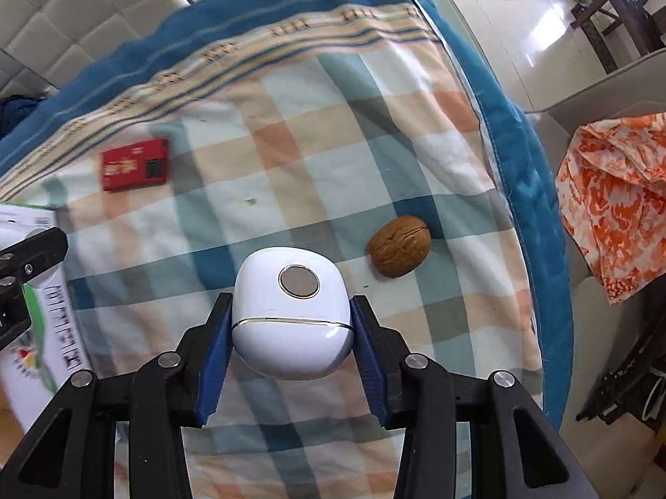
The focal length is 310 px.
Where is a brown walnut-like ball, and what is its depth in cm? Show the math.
Position in the image: (399, 246)
Endpoints: (386, 224), (415, 267)
Span in pixels = √((415 - 386)² + (267 - 224)²) = 52 px
Real span ≈ 3.1 cm
Depth = focal length × real span / span in pixels = 310 × 3.1 / 52 = 18.5 cm
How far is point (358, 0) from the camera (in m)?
0.177
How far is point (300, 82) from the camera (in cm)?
18.8
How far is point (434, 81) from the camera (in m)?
0.171
